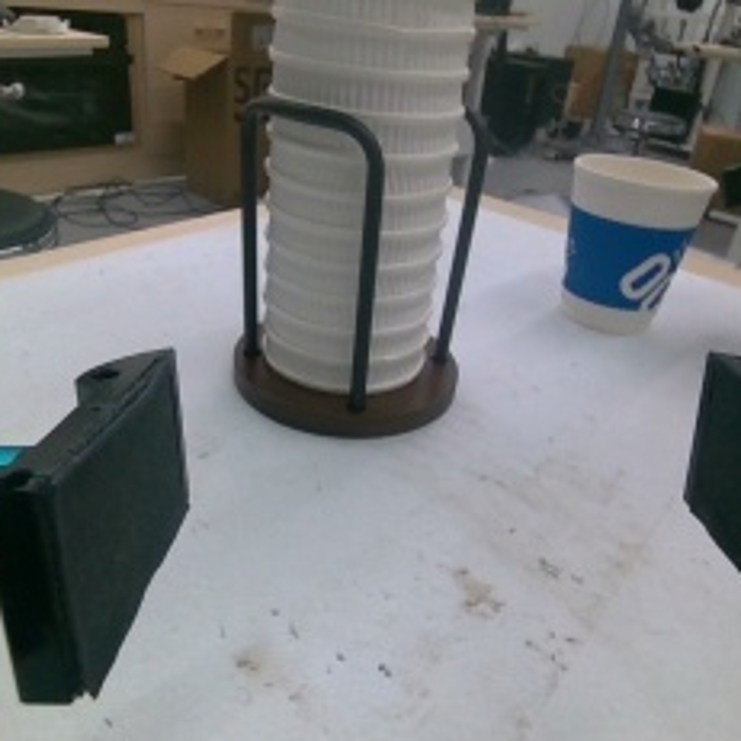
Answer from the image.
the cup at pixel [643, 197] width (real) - 0.062 meters
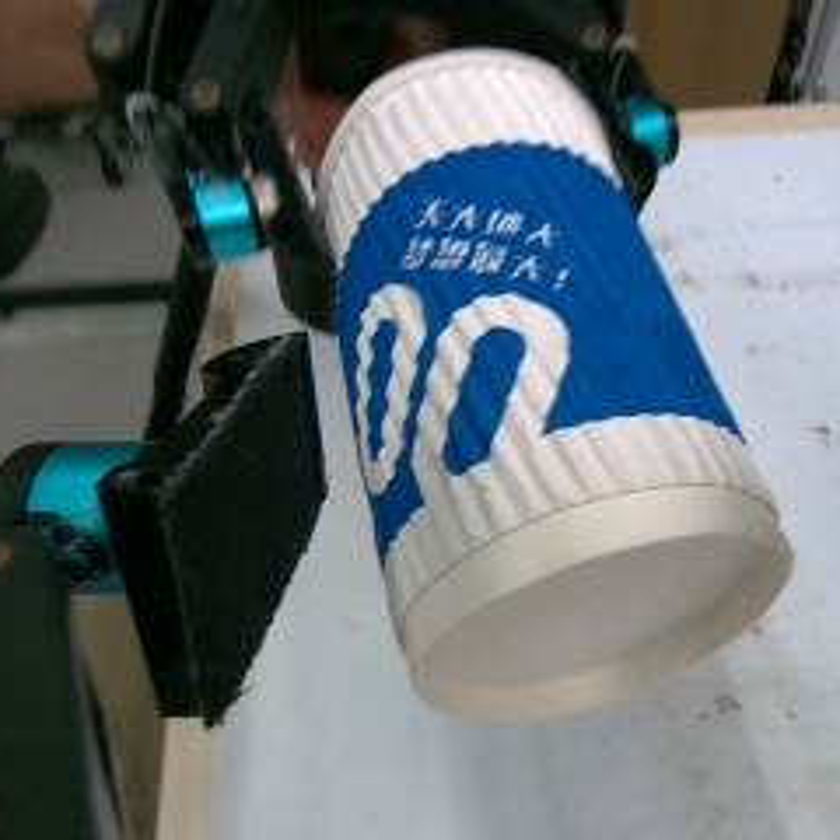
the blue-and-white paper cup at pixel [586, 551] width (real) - 0.049 meters
